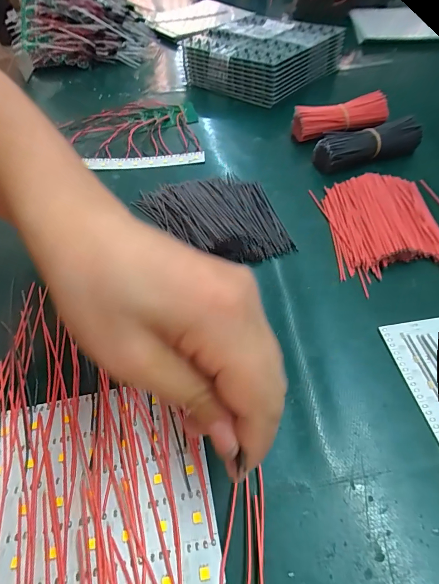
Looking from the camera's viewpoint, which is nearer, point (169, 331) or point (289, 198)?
point (169, 331)

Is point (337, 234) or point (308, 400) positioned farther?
point (337, 234)

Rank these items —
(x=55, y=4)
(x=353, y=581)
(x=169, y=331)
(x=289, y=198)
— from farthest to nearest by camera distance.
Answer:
(x=55, y=4) → (x=289, y=198) → (x=353, y=581) → (x=169, y=331)

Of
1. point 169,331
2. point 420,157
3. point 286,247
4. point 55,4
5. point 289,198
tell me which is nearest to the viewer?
point 169,331

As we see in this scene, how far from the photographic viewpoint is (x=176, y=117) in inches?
19.58

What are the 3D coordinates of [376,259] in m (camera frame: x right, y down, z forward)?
(0.134, -0.028, 0.287)

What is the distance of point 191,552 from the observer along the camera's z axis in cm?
17.4

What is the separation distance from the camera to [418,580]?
164 mm

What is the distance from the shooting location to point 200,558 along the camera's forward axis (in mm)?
172

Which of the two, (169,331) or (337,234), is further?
(337,234)

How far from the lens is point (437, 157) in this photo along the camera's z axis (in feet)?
2.697

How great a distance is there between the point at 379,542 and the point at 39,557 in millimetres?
180

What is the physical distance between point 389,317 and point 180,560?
8.26 inches

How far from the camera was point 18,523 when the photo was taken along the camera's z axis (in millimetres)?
188

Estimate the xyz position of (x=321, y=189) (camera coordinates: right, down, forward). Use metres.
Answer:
(0.112, -0.112, 0.369)

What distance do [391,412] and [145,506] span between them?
0.528 ft

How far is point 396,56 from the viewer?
1.987ft

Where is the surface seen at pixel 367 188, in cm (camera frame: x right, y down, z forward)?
(15.1, -10.6, 34.1)

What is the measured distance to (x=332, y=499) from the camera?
188 mm

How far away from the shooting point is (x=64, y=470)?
20.5 centimetres

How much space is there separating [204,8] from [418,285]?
105.5 centimetres

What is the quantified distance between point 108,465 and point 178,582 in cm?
7.1

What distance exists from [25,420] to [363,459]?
0.717ft
